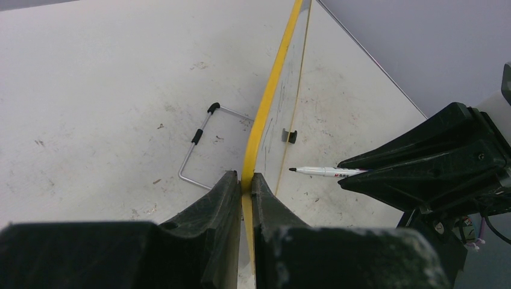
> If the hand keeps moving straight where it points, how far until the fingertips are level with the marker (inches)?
2.6
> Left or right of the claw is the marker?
right
